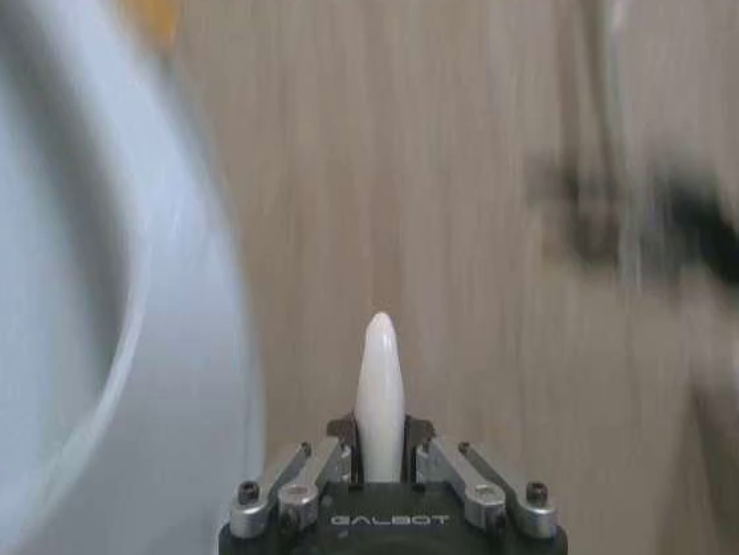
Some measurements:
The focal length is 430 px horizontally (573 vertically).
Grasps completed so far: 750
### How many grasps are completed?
750 grasps

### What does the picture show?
It shows a blurry view past a robot gripper of a brown wood-like surface with a big rounded white object beside it.

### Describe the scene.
A robot gripper with a pale, tapered fingertip points over a light brown, wood-like surface. A large, rounded white object fills the left side, and some dark, blurry shapes are on the right. The image has noticeable motion blur.

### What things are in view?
Gripper, rounded white object, brown surface, blurry dark shapes, bit of orange

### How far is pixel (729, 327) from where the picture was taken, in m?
In this image, the depth of pixel (729, 327) is roughly 0.406 meters.

